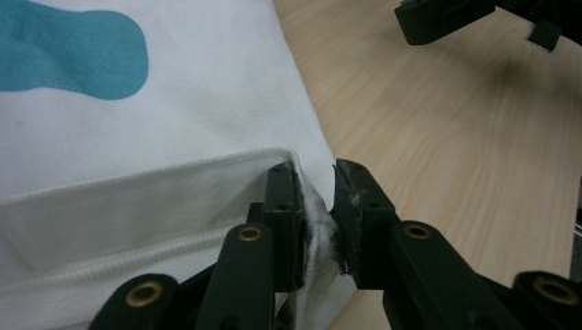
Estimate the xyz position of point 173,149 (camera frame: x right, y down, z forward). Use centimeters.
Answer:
(-5.6, -0.8, 14.1)

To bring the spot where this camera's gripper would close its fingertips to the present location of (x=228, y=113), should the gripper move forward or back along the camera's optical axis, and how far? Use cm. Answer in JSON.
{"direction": "forward", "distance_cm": 5.2}

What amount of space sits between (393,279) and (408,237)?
12 mm

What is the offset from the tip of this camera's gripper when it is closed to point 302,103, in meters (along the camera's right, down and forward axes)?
(-0.003, -0.045, 0.070)

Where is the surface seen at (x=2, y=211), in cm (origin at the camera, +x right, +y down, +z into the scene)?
(-8.1, 1.3, 8.3)

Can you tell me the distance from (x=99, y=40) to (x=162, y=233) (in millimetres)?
131

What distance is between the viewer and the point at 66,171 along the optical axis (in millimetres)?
113

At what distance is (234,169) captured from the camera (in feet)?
0.36

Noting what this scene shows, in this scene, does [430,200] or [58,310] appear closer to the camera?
[58,310]

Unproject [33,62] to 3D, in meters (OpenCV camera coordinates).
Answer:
(-0.131, -0.052, 0.150)

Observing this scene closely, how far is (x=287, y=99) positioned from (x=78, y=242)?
0.419 feet

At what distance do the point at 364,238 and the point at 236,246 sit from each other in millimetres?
32

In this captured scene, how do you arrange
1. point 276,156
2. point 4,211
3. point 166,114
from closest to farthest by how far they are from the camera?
point 4,211 → point 276,156 → point 166,114

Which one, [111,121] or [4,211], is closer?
[4,211]

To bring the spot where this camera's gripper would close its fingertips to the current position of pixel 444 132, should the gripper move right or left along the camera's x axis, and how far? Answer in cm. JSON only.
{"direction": "right", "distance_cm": 9.8}

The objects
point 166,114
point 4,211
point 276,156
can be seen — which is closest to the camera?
point 4,211

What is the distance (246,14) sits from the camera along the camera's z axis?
20.7cm

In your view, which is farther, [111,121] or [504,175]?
[504,175]

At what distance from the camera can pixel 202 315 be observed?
0.162ft

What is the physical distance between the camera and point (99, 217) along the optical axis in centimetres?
9.3

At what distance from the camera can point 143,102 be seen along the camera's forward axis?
0.16 metres

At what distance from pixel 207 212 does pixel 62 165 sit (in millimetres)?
60

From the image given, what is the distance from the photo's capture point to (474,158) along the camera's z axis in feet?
0.66

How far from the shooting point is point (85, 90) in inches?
5.79

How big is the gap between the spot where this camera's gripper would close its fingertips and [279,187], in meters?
0.03

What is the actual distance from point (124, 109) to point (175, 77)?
35 millimetres

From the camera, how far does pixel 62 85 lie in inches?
5.55
